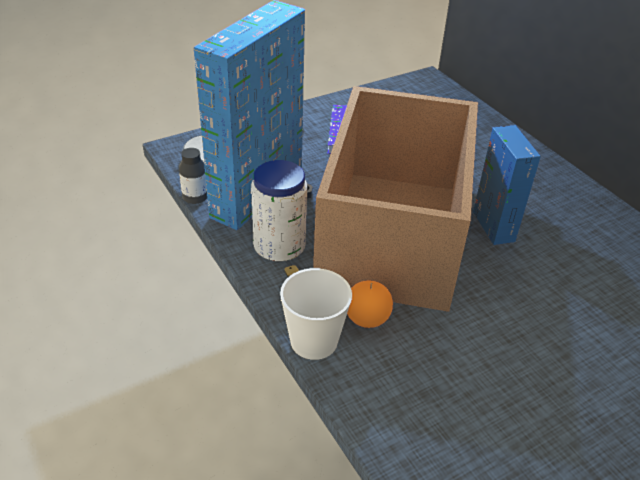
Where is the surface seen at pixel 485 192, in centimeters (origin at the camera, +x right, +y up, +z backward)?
(26.4, 7.6, -110.7)

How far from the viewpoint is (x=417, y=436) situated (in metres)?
0.84

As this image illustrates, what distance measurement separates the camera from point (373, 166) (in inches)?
47.50

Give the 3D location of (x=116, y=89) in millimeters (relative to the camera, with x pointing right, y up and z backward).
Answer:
(-836, 618, -2850)

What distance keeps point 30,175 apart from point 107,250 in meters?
0.51

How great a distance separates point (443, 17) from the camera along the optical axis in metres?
3.48

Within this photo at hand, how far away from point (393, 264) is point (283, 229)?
0.17 meters

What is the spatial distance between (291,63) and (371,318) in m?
0.41

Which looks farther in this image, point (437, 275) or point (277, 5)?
point (277, 5)

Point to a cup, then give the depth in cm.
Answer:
(315, 302), 94.3 cm

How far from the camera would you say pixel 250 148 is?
104.8 cm

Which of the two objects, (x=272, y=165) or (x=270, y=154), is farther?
(x=270, y=154)

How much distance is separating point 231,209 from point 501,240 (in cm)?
42.9

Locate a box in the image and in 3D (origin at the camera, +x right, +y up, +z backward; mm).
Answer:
(505, 184), at (277, 83, -1036)

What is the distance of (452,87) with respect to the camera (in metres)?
1.48

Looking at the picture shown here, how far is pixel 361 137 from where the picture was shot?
46.17 inches

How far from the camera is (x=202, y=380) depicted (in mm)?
1780

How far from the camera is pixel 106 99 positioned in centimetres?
278.9

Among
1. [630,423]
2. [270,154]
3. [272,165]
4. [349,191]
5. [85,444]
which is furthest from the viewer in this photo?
[85,444]
